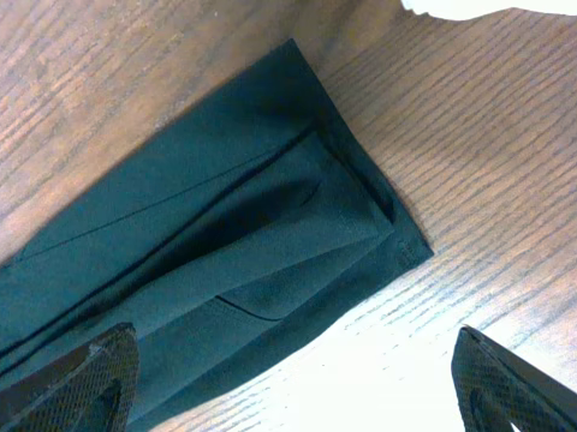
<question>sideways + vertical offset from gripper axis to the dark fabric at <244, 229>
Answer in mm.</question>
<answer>28 mm left, then 22 mm down</answer>
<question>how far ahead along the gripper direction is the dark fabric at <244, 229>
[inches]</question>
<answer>4.4 in</answer>
